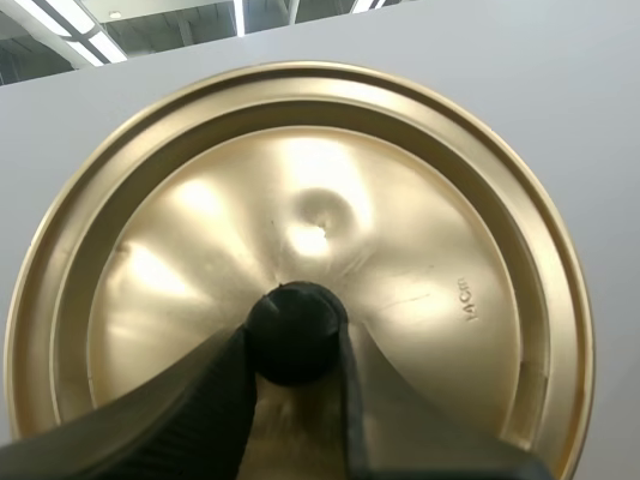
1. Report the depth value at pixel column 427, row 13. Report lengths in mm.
455
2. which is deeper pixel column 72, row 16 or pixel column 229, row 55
pixel column 72, row 16
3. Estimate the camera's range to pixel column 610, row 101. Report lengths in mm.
447
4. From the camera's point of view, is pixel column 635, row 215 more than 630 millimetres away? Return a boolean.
false
